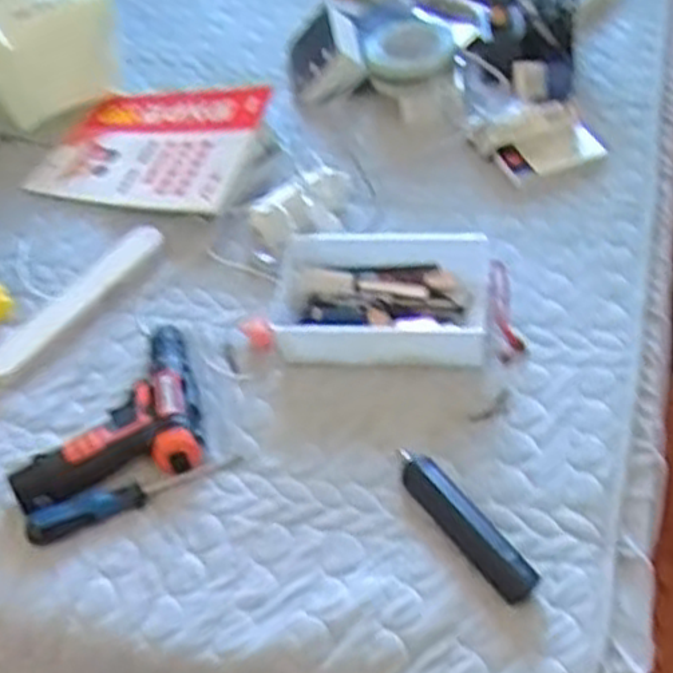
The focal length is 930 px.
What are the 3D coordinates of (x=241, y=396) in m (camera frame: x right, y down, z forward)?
(-0.098, 0.062, 0.972)

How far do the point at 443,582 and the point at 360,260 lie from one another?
38.3 centimetres

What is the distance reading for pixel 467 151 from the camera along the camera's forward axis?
1.16 m

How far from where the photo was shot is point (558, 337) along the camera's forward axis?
967mm

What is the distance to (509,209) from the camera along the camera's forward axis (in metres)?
1.15

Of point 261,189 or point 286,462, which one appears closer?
point 286,462

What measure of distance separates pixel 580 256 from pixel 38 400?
0.61m

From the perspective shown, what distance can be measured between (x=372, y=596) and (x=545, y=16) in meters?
0.85

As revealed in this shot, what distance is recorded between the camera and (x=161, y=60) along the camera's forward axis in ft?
4.56

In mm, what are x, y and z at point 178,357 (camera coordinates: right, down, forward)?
(-165, 22, 982)

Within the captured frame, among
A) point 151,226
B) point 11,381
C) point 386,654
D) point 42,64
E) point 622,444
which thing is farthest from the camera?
point 42,64

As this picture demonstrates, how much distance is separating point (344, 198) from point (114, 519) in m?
0.48

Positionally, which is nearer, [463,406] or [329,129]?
[463,406]

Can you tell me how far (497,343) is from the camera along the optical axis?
0.96m

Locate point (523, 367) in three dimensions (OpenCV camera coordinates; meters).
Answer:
(0.193, 0.032, 0.949)

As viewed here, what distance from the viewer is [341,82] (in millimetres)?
1277

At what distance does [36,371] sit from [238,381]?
22.2cm

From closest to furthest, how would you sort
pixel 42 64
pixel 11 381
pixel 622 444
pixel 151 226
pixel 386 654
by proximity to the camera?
pixel 386 654, pixel 622 444, pixel 11 381, pixel 151 226, pixel 42 64

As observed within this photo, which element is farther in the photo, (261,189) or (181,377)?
(261,189)

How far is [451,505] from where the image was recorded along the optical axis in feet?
2.69

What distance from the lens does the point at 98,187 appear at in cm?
120.4

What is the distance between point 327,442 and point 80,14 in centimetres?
69.3

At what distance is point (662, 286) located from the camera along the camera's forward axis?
1013 mm
